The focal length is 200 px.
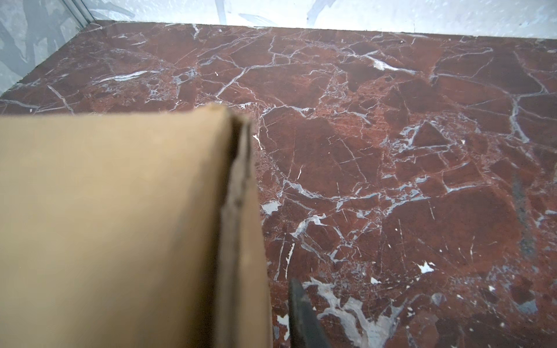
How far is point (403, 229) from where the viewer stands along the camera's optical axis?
20.2cm

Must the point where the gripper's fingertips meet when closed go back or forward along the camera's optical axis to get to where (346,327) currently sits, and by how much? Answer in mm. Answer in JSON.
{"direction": "forward", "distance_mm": 73}

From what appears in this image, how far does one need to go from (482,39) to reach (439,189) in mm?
321

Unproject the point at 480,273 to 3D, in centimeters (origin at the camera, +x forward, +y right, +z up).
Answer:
(17.9, 19.1, -8.4)

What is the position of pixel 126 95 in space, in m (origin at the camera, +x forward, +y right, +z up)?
(0.340, -0.250, 0.130)

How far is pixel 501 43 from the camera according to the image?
1.091 ft

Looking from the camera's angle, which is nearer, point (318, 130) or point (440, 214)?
point (440, 214)

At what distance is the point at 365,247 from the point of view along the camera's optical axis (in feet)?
0.643

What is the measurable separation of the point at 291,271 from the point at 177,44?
1.507ft

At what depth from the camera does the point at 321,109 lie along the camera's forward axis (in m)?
0.290

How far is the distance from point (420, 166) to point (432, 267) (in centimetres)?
10.7

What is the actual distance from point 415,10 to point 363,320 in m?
0.493

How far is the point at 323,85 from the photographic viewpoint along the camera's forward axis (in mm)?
315

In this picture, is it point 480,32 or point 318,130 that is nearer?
point 318,130

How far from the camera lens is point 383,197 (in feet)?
0.721

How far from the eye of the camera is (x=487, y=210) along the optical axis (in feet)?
0.672

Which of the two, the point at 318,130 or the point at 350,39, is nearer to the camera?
the point at 318,130

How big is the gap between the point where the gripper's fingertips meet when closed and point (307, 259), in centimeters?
11.1

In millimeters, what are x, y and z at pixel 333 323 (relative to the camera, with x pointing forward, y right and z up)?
(169, 54, -119)

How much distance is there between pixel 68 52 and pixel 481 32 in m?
0.834

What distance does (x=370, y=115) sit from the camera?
278 millimetres

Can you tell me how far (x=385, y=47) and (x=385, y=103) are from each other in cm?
13.7

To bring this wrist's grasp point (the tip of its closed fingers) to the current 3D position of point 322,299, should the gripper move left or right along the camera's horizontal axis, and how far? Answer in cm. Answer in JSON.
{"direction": "right", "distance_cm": 4.7}

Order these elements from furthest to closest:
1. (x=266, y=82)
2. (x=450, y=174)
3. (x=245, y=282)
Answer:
(x=266, y=82), (x=450, y=174), (x=245, y=282)

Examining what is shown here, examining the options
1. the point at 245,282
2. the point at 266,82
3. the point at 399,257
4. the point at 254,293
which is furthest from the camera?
the point at 266,82

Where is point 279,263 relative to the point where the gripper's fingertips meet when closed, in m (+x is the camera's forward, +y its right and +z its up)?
(0.100, 0.009, -0.031)

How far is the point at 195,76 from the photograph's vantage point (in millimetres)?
350
